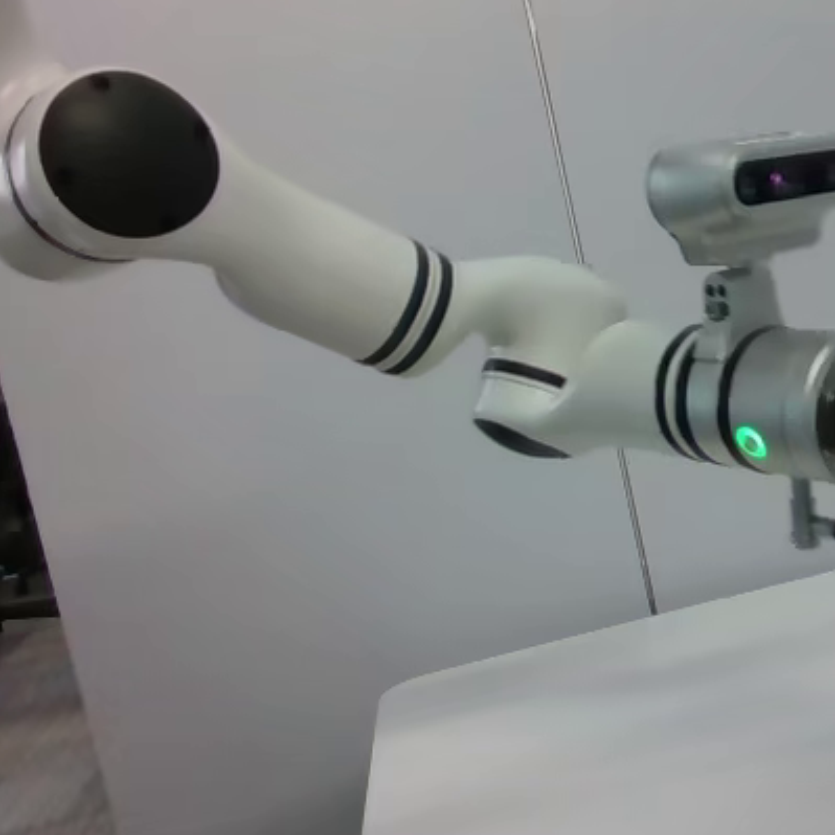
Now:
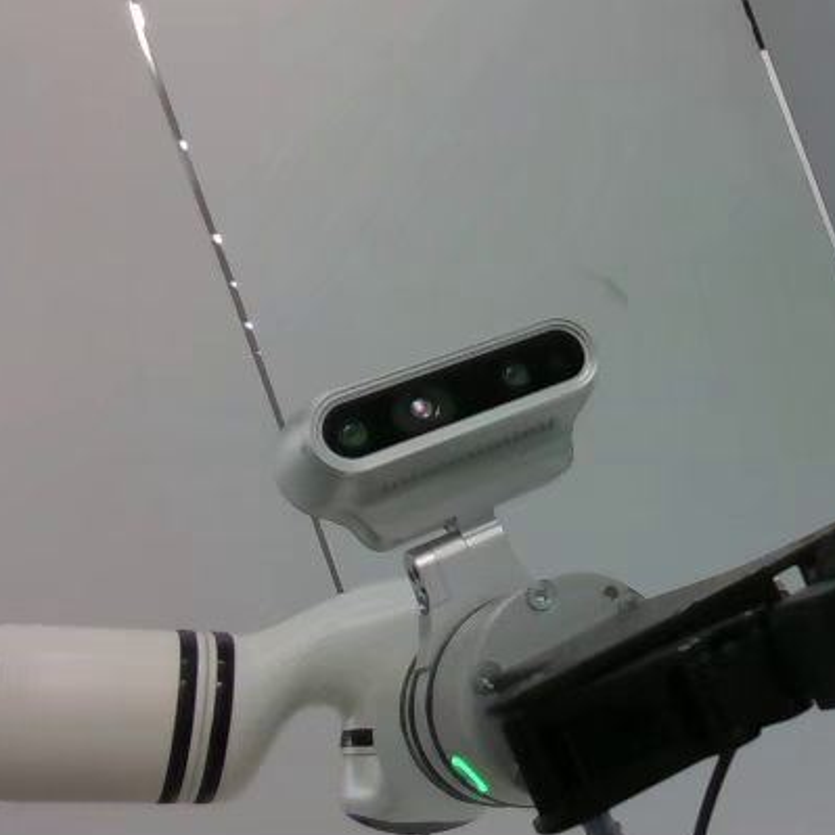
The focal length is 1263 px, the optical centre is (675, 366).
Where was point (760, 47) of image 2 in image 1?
out of view
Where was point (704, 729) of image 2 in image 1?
moved
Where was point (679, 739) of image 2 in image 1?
moved
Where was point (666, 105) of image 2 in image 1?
out of view
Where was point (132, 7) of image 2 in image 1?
out of view
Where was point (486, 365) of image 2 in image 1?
moved
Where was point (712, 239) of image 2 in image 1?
out of view
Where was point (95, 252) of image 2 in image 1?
out of view
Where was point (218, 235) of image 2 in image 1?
out of view
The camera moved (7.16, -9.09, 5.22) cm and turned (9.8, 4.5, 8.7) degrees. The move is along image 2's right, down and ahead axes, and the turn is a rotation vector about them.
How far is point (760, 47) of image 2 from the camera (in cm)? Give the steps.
Same point in image 1: out of view, so can't triangulate
Depth by eye: about 98.4 cm
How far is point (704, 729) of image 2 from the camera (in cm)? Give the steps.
Same point in image 1: it moved, so can't triangulate
Depth by eye: about 25.4 cm
